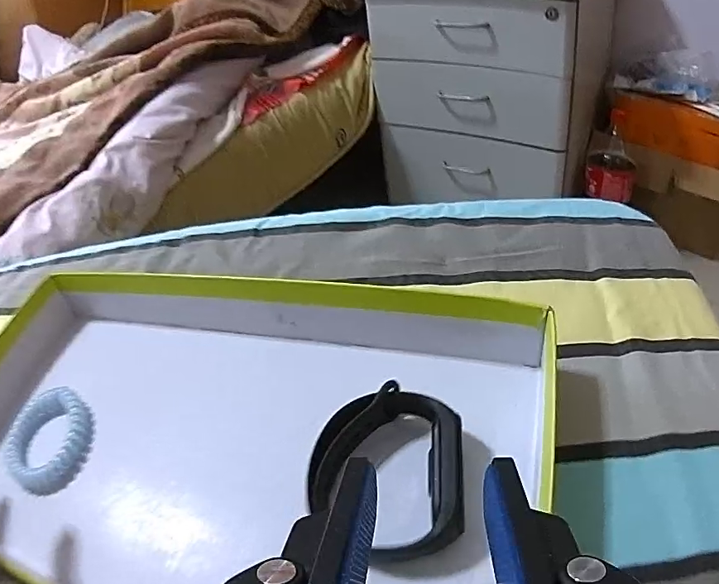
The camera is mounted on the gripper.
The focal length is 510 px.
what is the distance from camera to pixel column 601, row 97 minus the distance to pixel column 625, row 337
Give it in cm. 76.8 centimeters
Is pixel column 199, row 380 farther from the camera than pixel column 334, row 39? no
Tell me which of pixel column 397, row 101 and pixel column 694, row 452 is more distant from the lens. pixel column 397, row 101
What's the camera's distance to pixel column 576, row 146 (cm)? 87.6 centimeters
